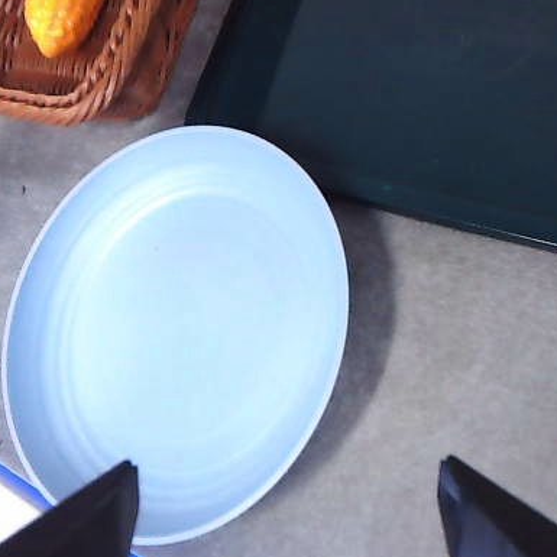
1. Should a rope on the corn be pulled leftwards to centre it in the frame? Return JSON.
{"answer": "no"}
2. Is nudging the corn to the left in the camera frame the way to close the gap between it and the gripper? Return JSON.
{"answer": "no"}
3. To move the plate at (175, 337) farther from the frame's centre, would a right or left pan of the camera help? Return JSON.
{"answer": "right"}
